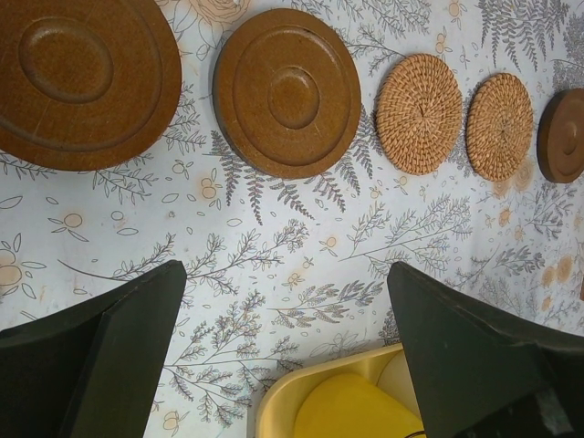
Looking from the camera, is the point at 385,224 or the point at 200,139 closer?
the point at 200,139

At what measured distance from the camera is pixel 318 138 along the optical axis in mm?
251

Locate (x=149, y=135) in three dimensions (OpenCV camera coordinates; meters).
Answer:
(-0.081, -0.050, 0.197)

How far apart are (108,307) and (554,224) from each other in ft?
1.709

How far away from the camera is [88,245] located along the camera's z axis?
201 mm

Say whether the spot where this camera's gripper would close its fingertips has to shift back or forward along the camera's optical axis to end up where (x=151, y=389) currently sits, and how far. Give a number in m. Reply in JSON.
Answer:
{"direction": "back", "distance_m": 0.033}

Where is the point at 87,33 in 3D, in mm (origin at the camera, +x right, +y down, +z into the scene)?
(-106, -98, 180)

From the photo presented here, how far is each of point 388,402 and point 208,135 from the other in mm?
233

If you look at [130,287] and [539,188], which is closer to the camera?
[130,287]

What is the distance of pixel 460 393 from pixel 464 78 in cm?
31.9

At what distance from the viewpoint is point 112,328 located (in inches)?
3.58

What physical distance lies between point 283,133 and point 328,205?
0.068m

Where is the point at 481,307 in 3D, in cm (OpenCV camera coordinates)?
(5.0, 2.2, 9.4)

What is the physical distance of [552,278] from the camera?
1.534ft

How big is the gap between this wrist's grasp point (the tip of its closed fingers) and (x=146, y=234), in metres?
0.109

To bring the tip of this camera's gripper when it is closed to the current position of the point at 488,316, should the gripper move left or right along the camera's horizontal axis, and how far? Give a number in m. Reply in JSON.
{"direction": "right", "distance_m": 0.052}

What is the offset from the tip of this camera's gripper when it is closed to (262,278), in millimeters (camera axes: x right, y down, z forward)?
(-19, 21, 109)

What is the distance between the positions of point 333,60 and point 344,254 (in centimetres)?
14.6

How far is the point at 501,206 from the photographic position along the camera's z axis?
386 mm

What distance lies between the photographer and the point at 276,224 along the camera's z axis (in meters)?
0.256

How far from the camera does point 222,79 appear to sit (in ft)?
0.696

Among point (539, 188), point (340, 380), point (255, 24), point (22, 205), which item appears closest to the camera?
point (22, 205)

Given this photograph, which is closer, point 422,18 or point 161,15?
point 161,15

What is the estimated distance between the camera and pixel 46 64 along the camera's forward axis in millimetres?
176

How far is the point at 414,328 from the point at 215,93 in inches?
6.79

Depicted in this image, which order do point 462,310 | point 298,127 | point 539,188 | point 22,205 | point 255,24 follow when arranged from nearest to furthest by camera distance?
1. point 462,310
2. point 22,205
3. point 255,24
4. point 298,127
5. point 539,188

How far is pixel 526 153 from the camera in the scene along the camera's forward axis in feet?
1.291
